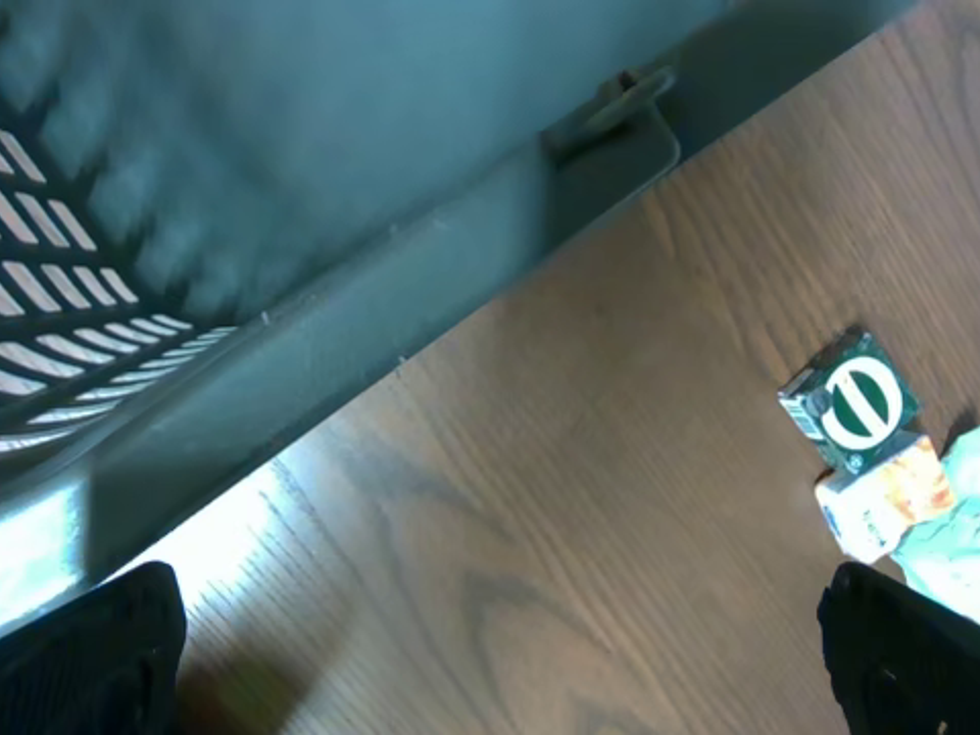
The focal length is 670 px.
Ignore everything else; how wide is the green box?
Around 2.6 in.
